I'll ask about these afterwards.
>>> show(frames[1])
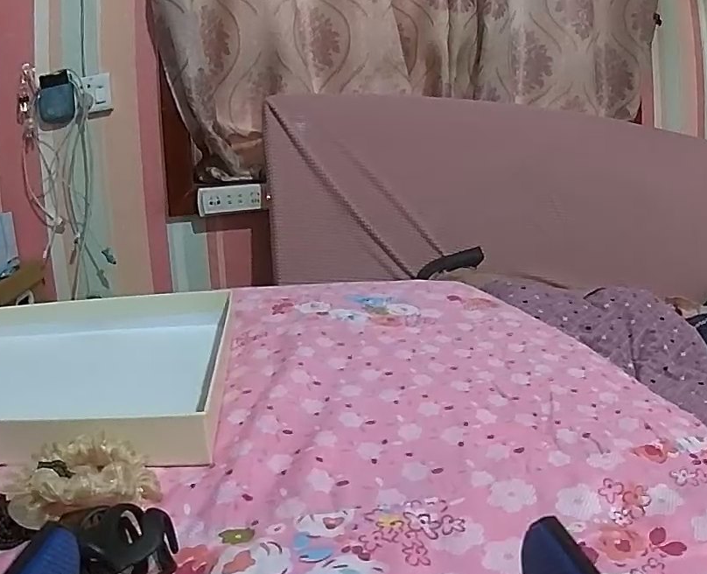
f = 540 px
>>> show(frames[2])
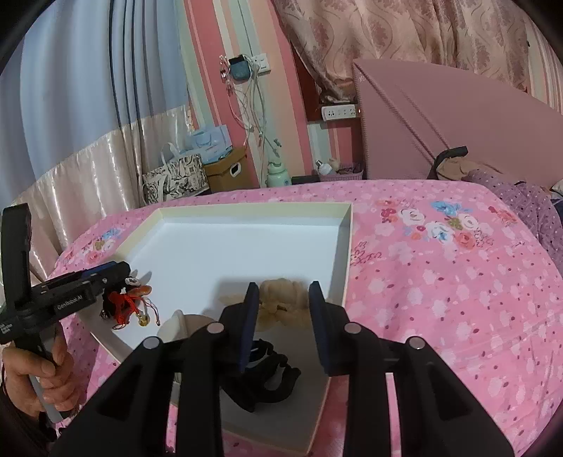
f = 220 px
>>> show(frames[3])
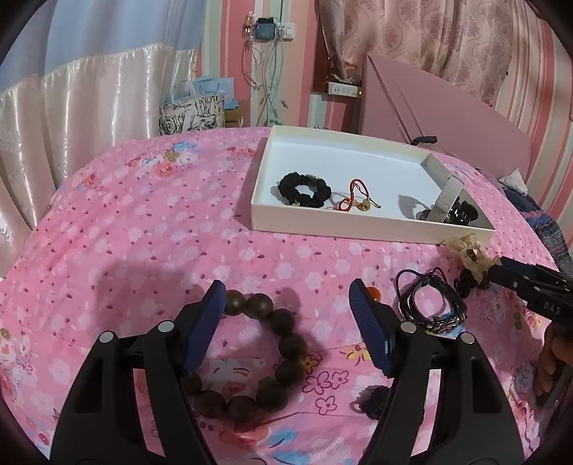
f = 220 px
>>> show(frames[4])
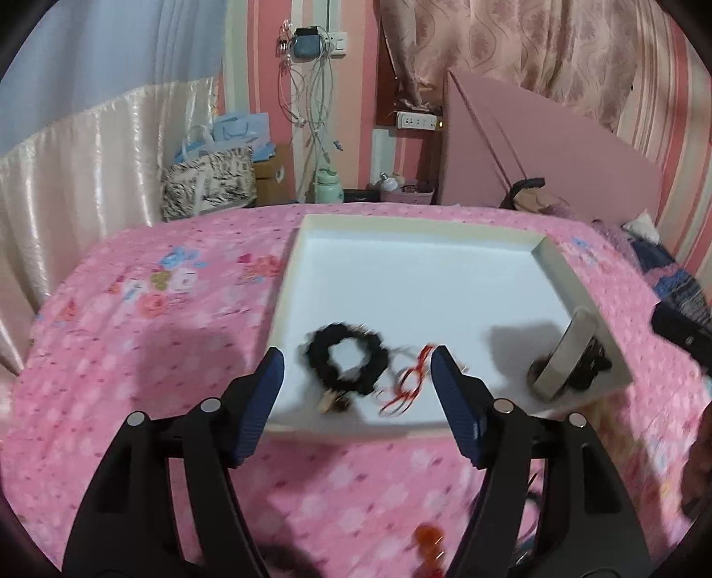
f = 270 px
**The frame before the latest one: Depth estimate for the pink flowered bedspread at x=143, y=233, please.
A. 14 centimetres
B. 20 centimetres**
B

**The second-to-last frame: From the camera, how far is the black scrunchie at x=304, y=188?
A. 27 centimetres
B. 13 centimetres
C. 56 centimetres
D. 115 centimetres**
A

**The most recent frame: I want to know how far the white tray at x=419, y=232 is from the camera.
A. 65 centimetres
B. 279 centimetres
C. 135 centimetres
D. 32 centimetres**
D

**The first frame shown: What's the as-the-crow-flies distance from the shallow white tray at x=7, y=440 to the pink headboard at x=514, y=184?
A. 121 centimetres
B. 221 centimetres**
A

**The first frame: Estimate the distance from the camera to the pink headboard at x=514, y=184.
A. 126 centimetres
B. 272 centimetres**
A

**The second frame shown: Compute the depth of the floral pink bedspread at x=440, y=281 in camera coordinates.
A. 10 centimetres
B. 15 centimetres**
B

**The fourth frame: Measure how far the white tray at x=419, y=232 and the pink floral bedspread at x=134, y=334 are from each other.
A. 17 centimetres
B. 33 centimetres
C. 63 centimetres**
B

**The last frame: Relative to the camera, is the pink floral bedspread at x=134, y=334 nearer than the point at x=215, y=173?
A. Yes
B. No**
A

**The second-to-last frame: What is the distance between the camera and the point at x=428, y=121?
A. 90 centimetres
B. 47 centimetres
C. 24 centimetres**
A

